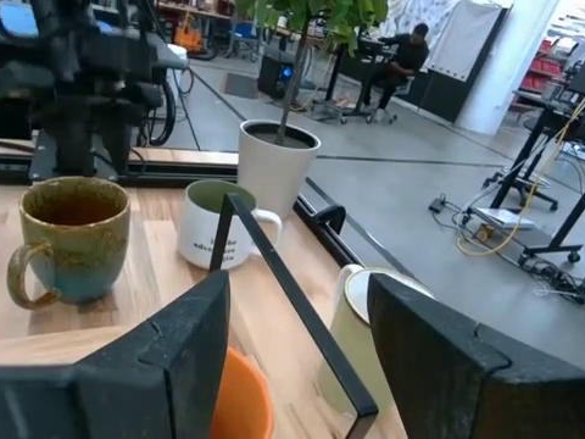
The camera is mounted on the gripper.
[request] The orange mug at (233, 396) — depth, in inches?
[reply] 9.2 inches
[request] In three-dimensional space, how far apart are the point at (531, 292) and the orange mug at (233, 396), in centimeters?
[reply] 280.9 centimeters
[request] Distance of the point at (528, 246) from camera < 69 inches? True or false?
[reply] false
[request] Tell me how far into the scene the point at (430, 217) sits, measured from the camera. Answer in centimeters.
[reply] 318.5 centimeters
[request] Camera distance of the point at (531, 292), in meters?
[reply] 2.563 meters
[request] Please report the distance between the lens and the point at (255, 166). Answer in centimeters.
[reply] 61.5 centimeters
